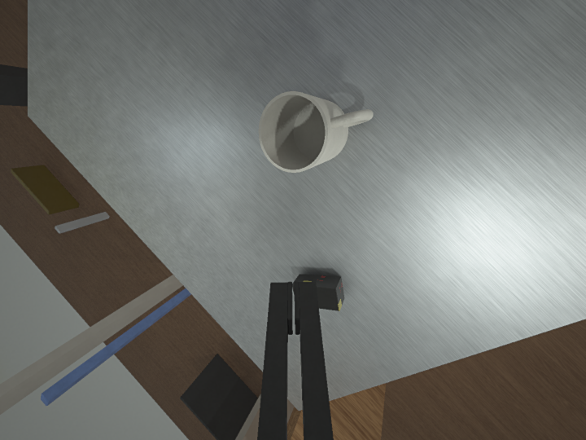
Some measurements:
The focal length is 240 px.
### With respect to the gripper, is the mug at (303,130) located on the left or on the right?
right

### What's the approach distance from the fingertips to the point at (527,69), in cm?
18.3 cm

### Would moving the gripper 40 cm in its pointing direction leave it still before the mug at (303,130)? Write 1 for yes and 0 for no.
0

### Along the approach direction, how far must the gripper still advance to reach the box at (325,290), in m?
0.157 m

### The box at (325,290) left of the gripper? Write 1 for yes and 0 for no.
0

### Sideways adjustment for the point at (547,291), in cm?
right by 29.3 cm

